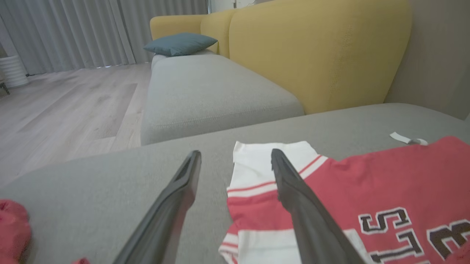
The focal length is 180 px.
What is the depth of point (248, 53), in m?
1.101
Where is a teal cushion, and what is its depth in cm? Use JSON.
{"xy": [181, 44], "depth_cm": 141.2}
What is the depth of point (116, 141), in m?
1.035
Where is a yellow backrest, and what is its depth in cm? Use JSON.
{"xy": [324, 46], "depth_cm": 55.6}
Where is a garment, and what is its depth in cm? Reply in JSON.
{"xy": [392, 193], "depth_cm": 22.0}
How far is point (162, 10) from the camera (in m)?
2.858
